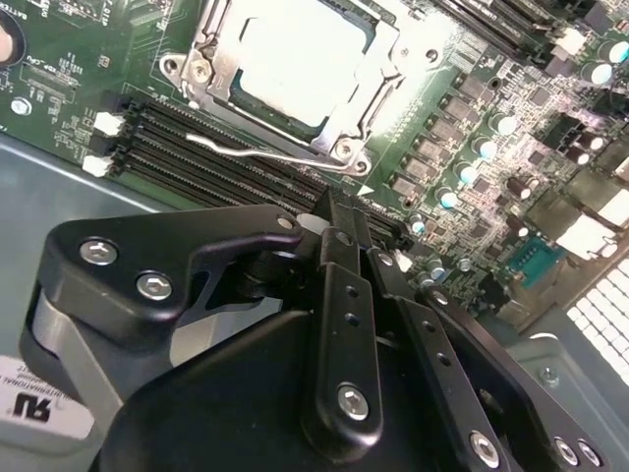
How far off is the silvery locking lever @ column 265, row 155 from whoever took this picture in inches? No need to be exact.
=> 7 inches.
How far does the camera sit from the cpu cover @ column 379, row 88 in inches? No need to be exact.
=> 6 inches.
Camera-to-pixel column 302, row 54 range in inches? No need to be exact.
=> 6 inches.
